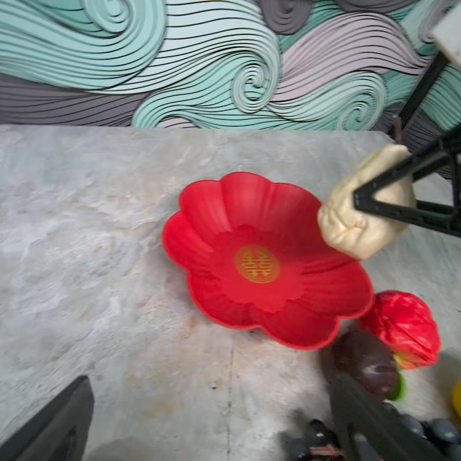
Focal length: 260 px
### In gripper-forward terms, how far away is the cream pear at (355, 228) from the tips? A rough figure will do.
5 inches forward.

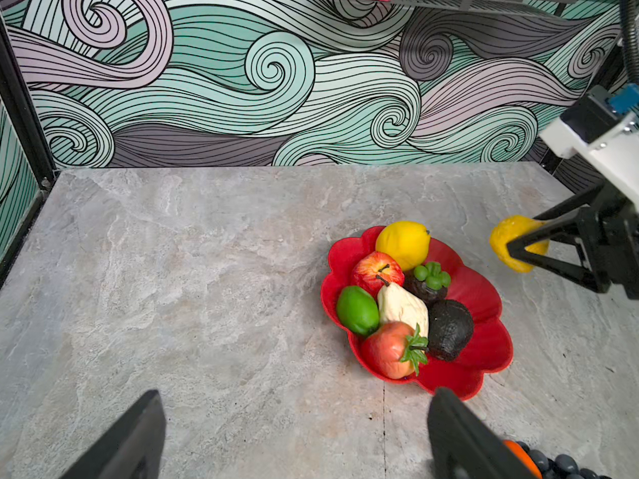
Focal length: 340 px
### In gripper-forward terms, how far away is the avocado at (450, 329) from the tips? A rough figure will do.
10 inches forward.

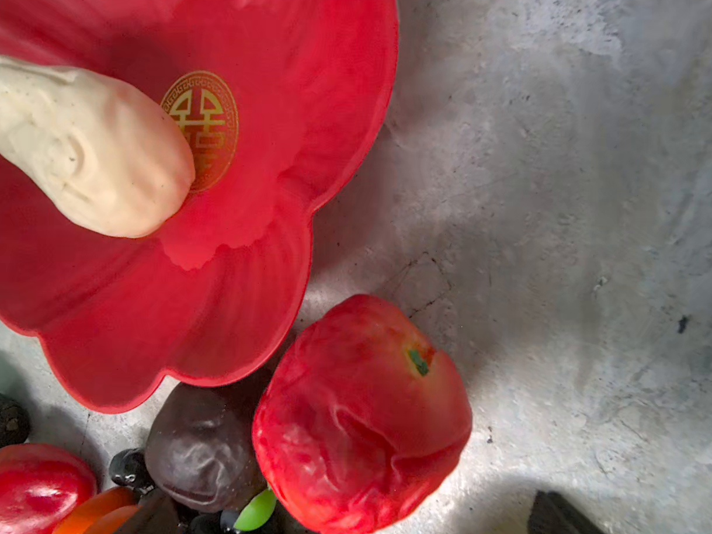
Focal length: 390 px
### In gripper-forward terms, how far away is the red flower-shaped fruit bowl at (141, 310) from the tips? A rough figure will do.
5 inches forward.

